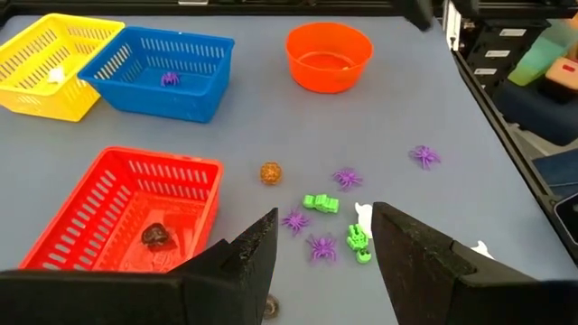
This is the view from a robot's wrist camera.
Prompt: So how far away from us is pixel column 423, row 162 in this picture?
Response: 33.3 centimetres.

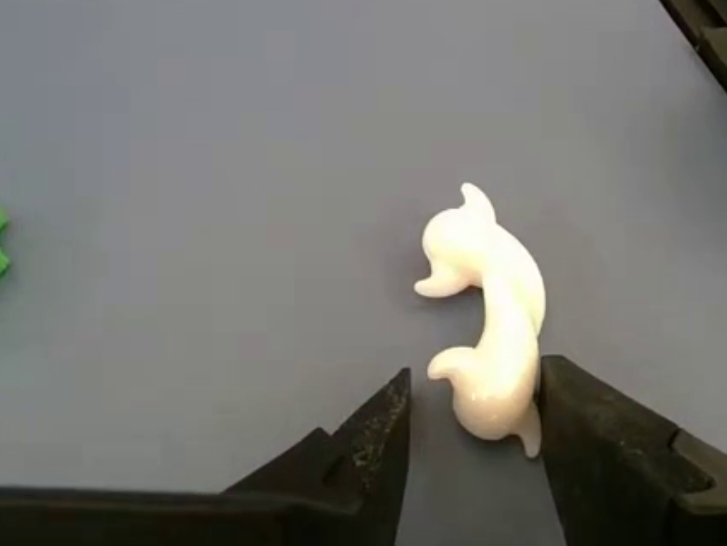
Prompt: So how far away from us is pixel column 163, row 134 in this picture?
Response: 14.2 centimetres.

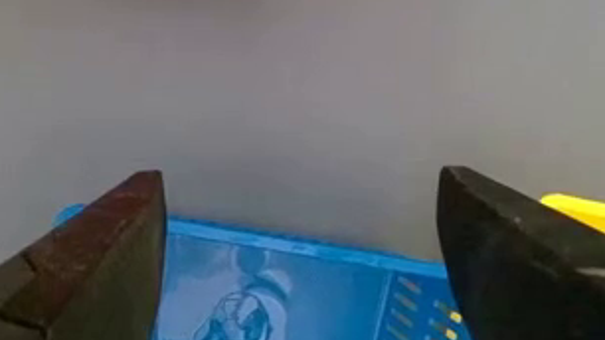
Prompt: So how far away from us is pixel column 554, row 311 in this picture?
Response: 7.8 centimetres.

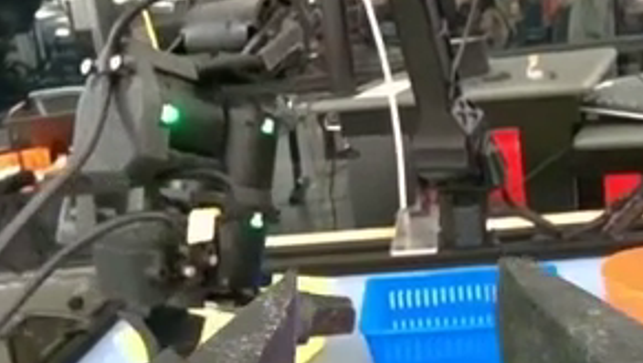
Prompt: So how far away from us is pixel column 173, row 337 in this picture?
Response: 46.8 centimetres.

